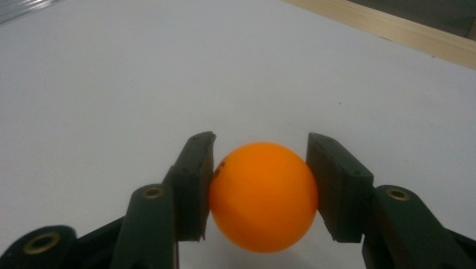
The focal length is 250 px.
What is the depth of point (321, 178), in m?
0.08
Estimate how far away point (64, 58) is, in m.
0.24
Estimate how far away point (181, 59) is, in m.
0.24
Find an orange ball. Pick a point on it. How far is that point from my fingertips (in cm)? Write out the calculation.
Where the fingertips would meet: at (256, 148), depth ≈ 11.2 cm
Orange ball: at (263, 187), depth ≈ 7.5 cm
Ahead = object depth − fingertip depth = 7.5 − 11.2 = -3.7 cm
Right of the fingertips ≈ -0.1 cm
Down from the fingertips ≈ 1.0 cm
Total distance = √(ahead² + right² + down²) = √((-3.7)² + (-0.1)² + 1.0²) = 3.8 cm
